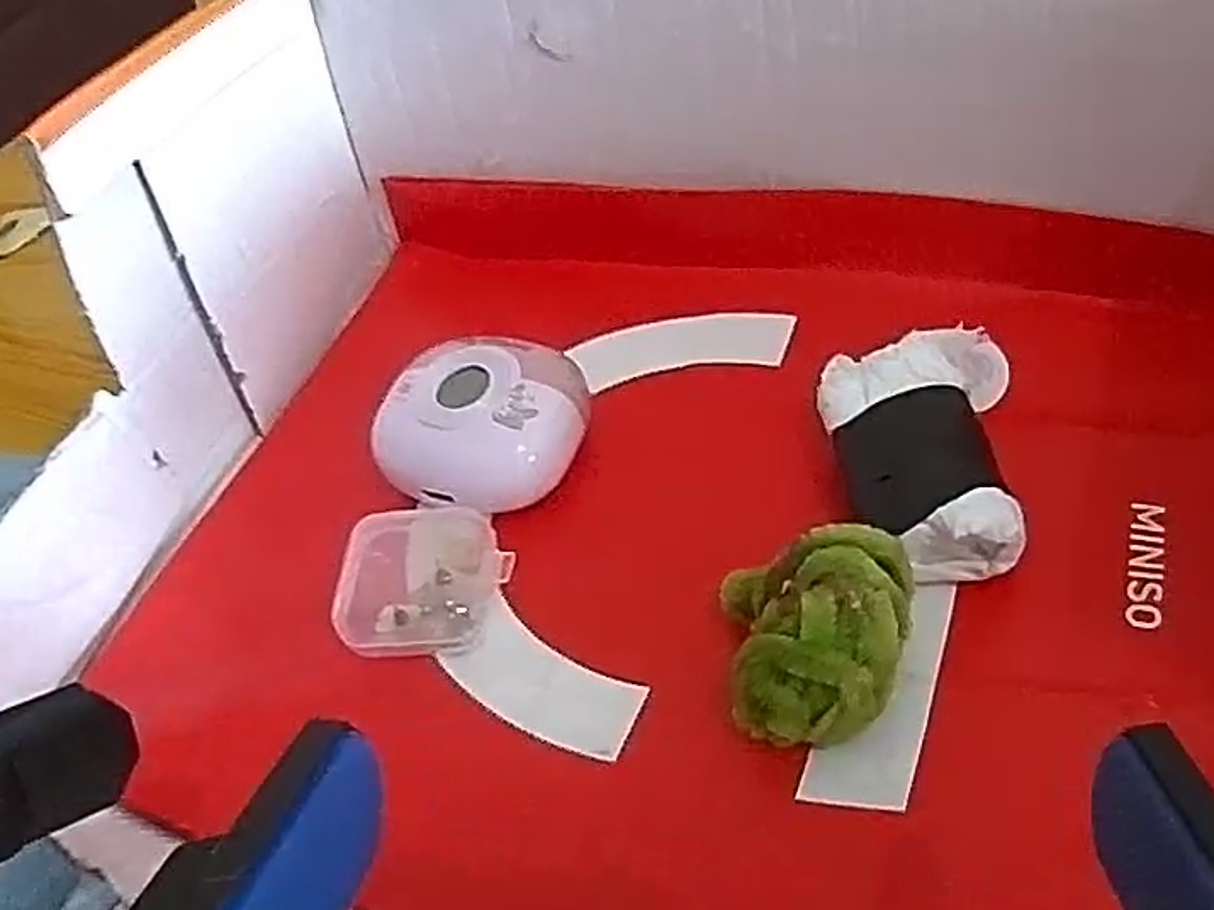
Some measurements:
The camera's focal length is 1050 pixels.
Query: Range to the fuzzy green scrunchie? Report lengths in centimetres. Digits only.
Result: 18.1
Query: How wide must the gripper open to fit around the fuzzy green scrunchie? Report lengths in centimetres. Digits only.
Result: 3.0
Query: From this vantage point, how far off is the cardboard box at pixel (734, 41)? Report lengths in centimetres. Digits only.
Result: 25.4
